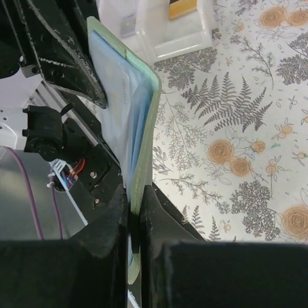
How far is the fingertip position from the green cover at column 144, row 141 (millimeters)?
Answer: Around 39 mm.
